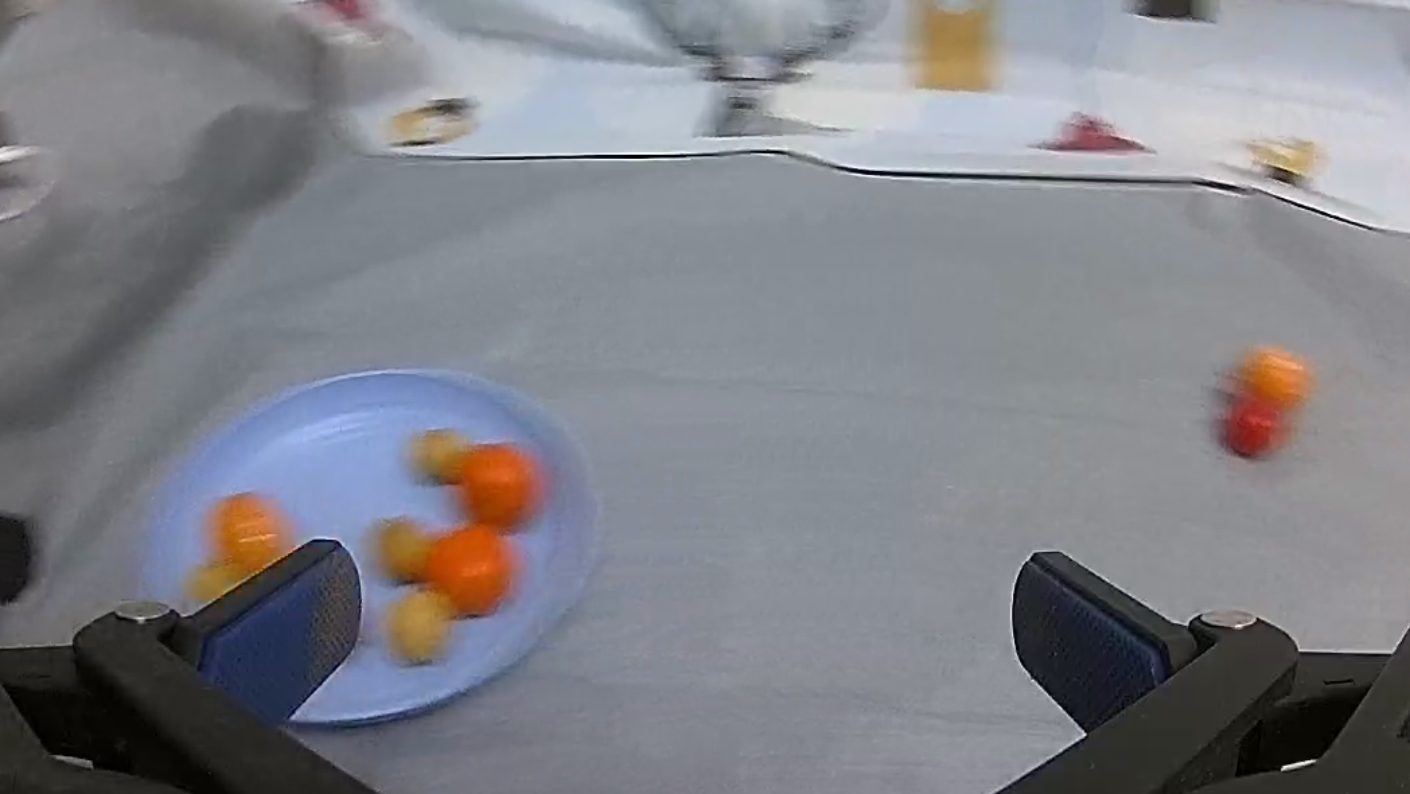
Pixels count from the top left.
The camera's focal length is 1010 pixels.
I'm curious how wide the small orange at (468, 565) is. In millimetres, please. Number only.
35
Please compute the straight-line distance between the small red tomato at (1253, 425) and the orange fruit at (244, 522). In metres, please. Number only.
0.457
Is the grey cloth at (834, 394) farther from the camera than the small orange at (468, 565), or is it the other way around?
grey cloth
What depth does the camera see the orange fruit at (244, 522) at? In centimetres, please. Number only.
38.6
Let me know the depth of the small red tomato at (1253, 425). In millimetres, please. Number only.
424
